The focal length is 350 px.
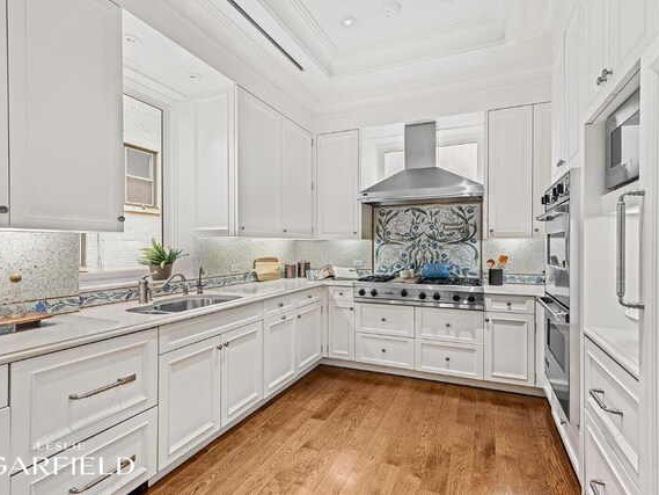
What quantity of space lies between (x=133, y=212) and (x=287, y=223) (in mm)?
1380

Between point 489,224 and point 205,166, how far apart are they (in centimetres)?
257

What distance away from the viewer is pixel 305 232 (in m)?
3.88

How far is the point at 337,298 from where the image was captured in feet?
11.9

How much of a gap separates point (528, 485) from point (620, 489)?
2.48ft

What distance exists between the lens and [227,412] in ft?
7.63

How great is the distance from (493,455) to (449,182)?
2205 millimetres

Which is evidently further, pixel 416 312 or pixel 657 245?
pixel 416 312

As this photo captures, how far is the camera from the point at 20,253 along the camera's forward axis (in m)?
1.86

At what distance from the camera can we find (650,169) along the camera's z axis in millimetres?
993

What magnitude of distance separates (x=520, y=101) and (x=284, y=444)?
3354 mm

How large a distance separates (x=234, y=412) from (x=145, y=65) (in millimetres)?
2465

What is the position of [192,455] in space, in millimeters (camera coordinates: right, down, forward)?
(-808, 1230, 2113)

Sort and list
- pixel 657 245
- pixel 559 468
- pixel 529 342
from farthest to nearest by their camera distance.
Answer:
pixel 529 342, pixel 559 468, pixel 657 245

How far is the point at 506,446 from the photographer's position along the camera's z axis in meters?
2.20

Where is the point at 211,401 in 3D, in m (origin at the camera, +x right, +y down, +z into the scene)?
(-0.72, 0.95, 2.19)

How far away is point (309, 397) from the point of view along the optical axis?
298cm

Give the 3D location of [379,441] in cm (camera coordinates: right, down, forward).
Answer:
(33, 126, 228)

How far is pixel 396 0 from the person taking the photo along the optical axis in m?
2.41

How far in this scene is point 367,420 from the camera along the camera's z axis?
8.40ft

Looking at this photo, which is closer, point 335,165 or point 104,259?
point 104,259

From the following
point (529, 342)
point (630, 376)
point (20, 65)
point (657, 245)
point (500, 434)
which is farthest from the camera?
point (529, 342)

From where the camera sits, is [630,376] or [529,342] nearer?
[630,376]
